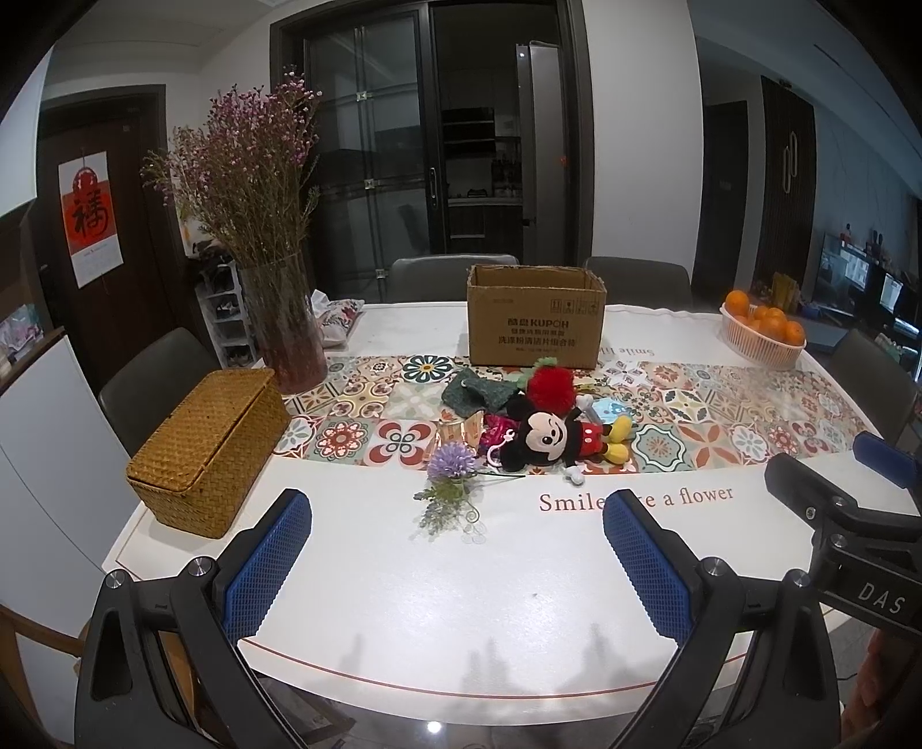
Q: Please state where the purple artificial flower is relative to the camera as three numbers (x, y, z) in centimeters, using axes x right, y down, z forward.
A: -0.4, 7.6, 38.2
